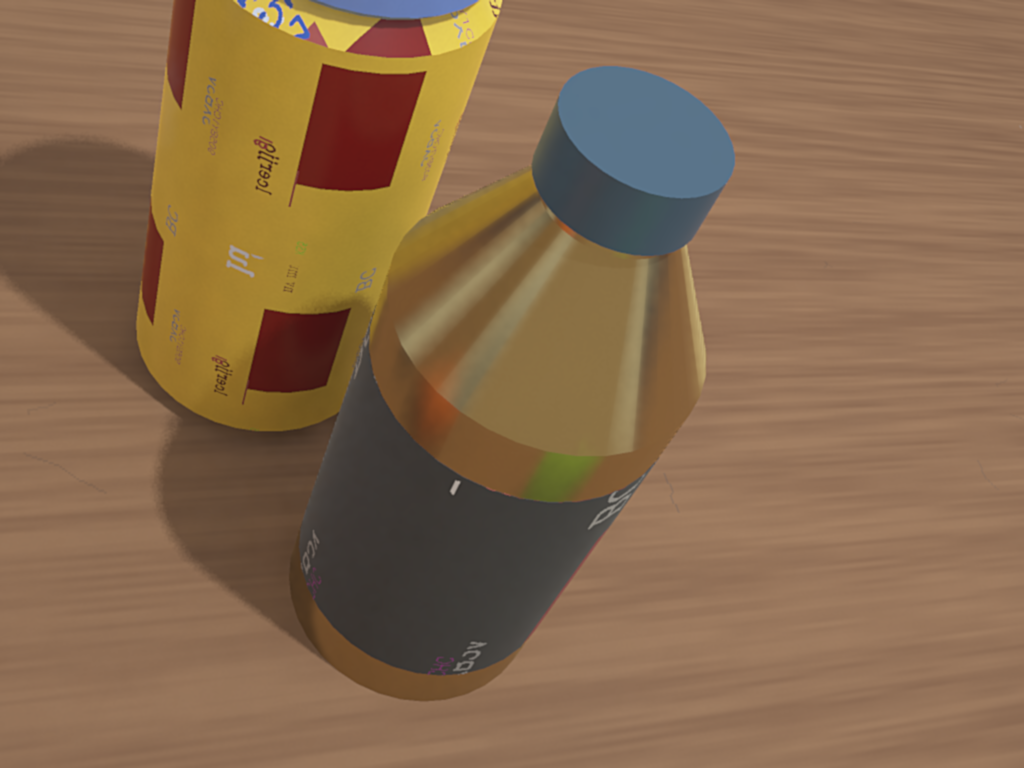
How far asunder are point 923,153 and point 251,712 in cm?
36.3

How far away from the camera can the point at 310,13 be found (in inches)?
8.52

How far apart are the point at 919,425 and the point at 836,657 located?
10.1 centimetres

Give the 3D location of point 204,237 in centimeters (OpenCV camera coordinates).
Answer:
(-6.6, -3.2, 26.2)

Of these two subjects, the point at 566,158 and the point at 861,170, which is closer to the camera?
the point at 566,158

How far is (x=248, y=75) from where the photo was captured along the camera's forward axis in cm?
22.6

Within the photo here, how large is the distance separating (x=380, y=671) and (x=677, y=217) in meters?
0.138

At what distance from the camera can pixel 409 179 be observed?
25.4cm

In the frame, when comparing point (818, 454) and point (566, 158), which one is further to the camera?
point (818, 454)

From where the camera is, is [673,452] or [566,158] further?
[673,452]

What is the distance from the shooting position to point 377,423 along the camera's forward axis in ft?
0.738

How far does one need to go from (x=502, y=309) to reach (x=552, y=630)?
13.2 cm

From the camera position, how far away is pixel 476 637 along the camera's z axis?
0.260 metres

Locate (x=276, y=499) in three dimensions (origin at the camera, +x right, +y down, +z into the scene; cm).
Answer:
(-5.9, 2.9, 30.5)

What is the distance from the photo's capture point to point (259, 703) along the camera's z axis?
272mm

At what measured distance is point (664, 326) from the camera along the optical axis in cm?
20.5

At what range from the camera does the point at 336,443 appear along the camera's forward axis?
0.249m
